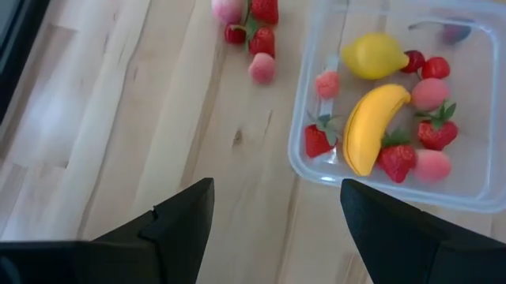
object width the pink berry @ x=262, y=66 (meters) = 0.026
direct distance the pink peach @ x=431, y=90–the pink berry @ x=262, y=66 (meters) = 0.163
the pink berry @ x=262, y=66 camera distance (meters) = 0.261
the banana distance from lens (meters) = 0.236
